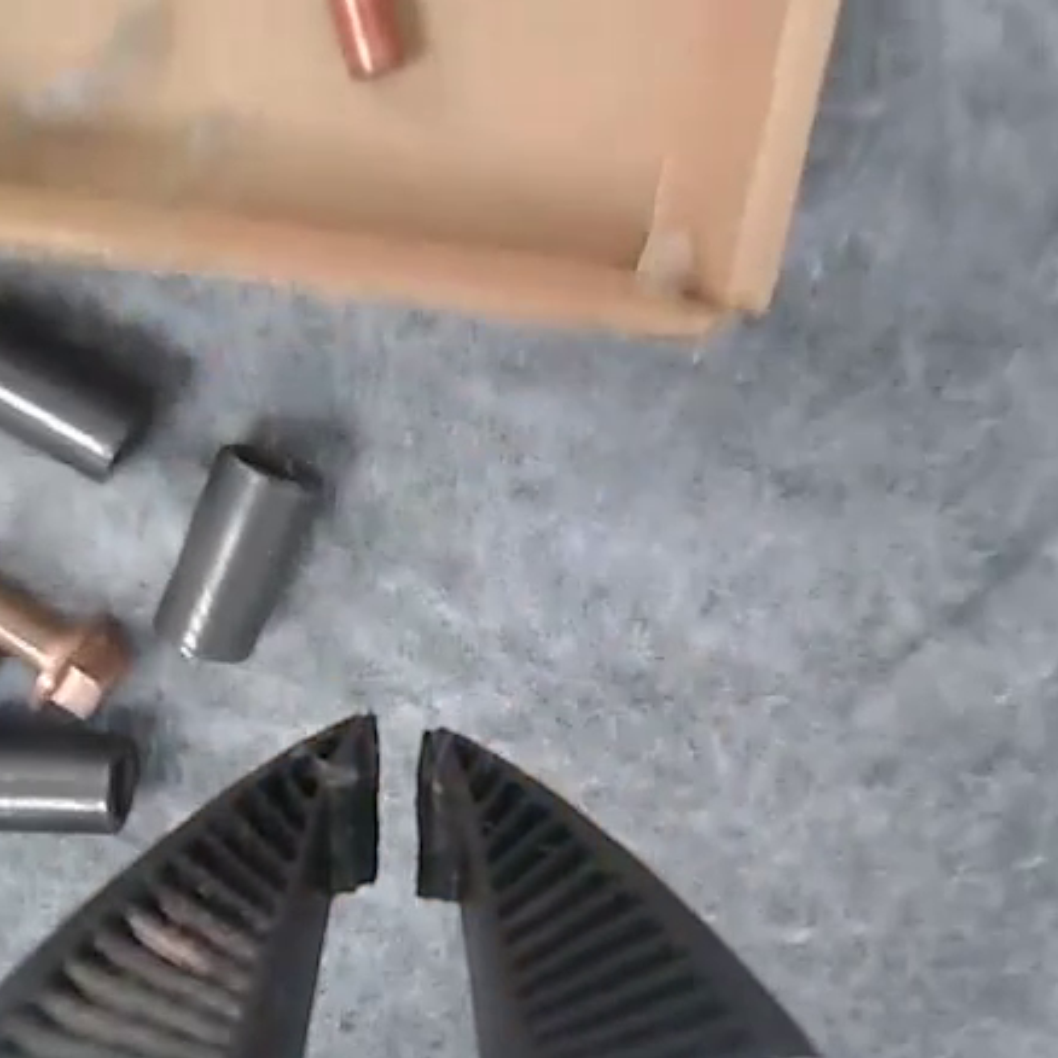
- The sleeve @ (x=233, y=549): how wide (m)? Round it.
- Roughly 0.02 meters.
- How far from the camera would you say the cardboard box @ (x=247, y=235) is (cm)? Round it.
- Roughly 16 centimeters.
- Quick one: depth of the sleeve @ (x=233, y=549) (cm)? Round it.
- Roughly 17 centimeters.
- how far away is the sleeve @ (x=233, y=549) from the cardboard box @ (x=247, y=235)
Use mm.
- Roughly 48 millimeters.
